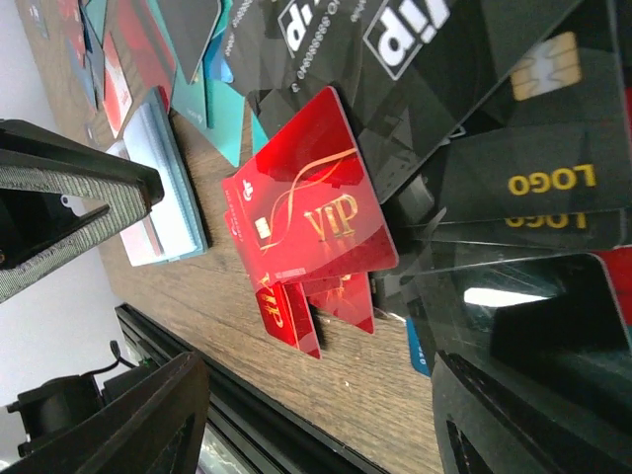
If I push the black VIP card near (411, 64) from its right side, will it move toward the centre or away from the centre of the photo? toward the centre
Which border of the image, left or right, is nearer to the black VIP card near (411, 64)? right
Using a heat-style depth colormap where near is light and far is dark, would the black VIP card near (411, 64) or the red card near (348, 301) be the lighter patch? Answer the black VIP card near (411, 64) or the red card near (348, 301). the black VIP card
